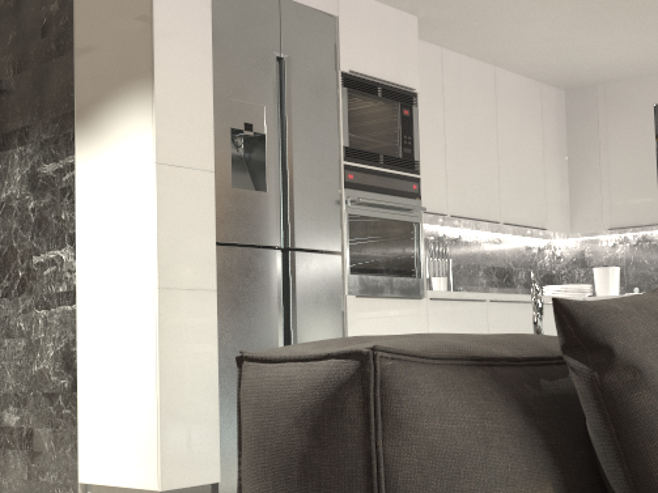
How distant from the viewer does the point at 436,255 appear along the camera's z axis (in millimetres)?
6938

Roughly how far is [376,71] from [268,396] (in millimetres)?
4711

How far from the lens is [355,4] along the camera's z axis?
19.2ft

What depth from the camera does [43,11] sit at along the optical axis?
5.47 metres

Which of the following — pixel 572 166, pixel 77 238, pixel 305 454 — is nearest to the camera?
pixel 305 454

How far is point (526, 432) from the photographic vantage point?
1359 millimetres

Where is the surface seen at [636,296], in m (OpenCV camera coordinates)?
(0.39, 0.06, 1.42)

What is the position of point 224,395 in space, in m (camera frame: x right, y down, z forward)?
(-0.44, 0.64, 4.94)

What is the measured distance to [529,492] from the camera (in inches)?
52.5

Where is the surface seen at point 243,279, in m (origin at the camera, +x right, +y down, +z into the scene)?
(-0.37, 0.14, 5.08)

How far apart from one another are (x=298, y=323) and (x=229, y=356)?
1.52 feet

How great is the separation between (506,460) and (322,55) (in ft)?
14.7

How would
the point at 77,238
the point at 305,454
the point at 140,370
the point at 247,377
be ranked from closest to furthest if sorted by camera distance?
the point at 305,454 < the point at 247,377 < the point at 140,370 < the point at 77,238

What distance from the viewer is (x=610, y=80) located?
7.84 m

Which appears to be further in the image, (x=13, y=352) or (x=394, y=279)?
(x=394, y=279)

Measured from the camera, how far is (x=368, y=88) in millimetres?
5910

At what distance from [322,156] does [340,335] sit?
2.85ft

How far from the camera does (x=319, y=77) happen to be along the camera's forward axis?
5.60 meters

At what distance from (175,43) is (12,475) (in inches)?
86.3

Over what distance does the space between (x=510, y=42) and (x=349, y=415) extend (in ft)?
19.1

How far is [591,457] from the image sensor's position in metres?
1.40

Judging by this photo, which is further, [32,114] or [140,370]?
[32,114]
